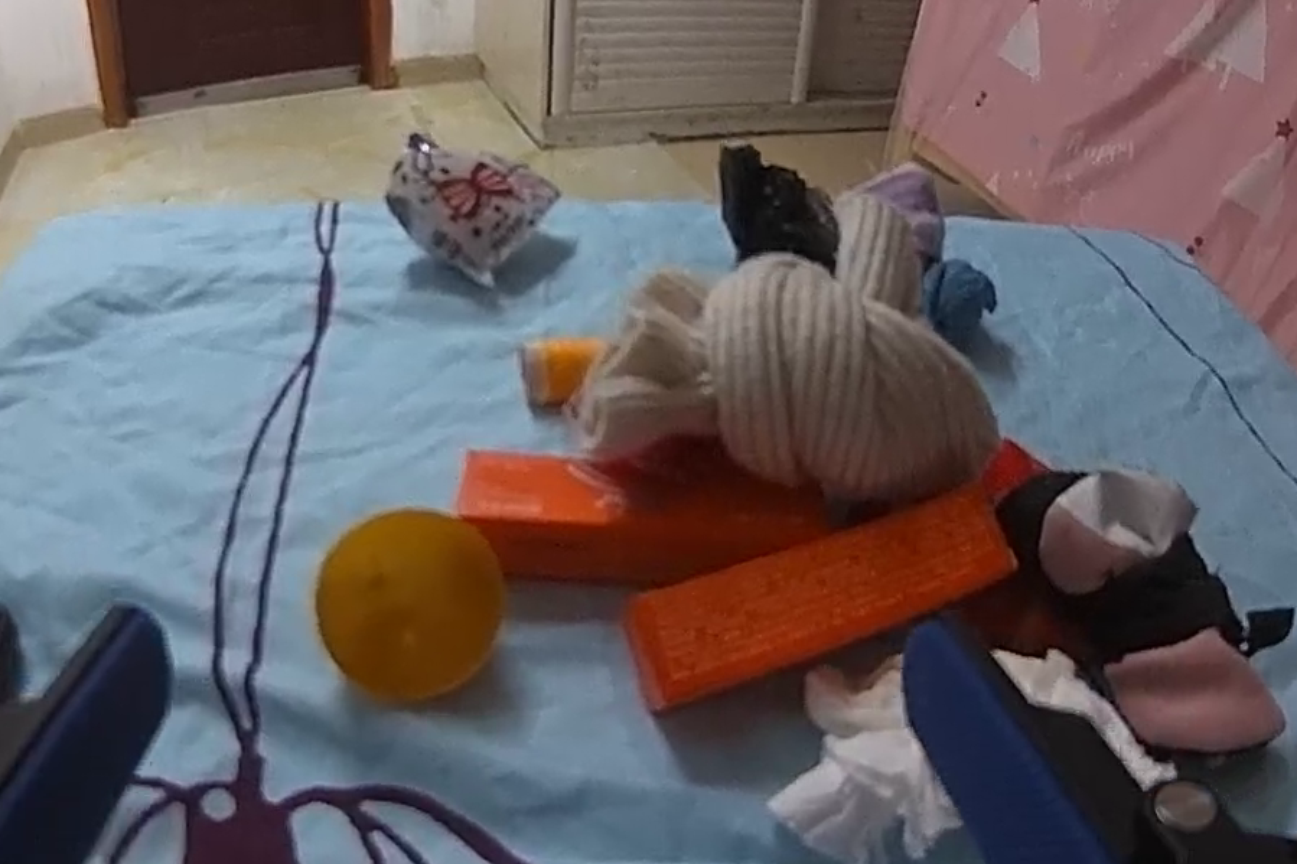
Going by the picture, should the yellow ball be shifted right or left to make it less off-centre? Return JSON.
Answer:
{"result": "right"}
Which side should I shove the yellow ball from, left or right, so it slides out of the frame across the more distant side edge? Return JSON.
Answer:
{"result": "left"}
